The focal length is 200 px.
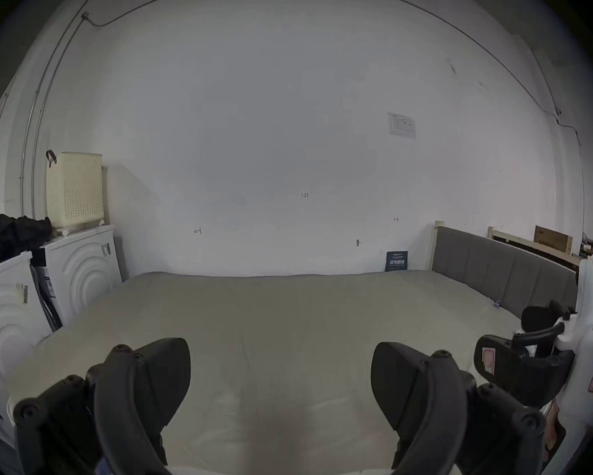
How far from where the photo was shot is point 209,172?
3.493 ft

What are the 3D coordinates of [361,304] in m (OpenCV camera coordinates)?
(0.279, 0.281, 0.805)

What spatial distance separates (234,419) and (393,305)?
0.743 metres

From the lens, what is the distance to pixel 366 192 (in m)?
1.171

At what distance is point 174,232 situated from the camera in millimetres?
1099

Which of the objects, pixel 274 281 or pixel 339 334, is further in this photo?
pixel 274 281

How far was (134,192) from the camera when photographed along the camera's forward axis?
1.025 meters

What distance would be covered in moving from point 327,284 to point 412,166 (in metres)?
0.957

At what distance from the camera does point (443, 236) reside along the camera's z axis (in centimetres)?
111.8

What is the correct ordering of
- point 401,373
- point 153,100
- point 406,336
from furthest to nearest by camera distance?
point 153,100
point 406,336
point 401,373

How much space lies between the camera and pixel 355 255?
4.031 feet

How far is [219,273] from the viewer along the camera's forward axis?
1.163m

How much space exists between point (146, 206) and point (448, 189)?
2.094m

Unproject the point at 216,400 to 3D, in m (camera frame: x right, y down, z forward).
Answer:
(-0.175, 0.362, 0.328)

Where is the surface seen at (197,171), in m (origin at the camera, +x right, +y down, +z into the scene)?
(-0.572, -0.395, 1.056)

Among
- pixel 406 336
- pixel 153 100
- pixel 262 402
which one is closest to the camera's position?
pixel 262 402

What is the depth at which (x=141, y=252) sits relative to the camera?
3.580ft

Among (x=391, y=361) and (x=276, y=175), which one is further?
(x=276, y=175)

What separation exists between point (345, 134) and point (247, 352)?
3.937ft

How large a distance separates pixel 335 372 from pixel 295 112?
4.078 ft

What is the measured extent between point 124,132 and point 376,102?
1.691 metres

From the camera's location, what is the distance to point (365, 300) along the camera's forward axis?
2.756 ft

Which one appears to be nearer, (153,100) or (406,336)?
(406,336)
